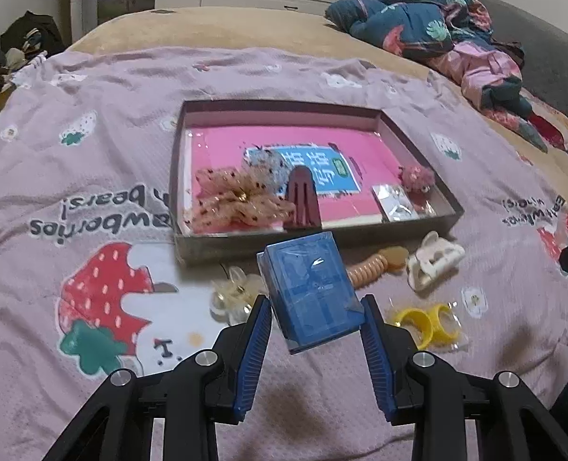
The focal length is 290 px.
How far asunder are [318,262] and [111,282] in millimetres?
185

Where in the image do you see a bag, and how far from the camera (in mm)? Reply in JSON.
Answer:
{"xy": [427, 323], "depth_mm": 213}

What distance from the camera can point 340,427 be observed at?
162 mm

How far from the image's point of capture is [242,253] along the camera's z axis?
0.23 metres

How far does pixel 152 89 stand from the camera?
40.2 centimetres

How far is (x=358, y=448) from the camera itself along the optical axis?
0.15 metres

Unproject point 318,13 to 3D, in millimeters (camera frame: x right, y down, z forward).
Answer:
(256, -1994, 2110)

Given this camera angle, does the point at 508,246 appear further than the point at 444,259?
Yes

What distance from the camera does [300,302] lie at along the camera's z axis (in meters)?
0.10

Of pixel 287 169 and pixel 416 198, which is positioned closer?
pixel 287 169

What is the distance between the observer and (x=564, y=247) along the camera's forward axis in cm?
32.2

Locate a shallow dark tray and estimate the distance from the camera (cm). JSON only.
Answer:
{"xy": [446, 197], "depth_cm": 31.5}

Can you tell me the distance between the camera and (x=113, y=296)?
0.20 meters

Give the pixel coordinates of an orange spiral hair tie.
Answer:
(373,266)

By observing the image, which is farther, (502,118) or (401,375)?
(502,118)

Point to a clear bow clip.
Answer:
(234, 294)

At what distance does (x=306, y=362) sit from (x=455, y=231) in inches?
9.78

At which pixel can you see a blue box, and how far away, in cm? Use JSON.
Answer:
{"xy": [309, 292], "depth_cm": 10.7}

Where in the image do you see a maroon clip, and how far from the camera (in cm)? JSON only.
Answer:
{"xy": [301, 203], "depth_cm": 27.3}

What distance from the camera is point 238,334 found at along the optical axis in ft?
0.30

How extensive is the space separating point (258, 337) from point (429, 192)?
326mm

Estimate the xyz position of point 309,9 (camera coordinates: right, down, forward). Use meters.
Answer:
(0.175, -2.002, 2.078)

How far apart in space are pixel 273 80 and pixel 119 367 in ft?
1.60
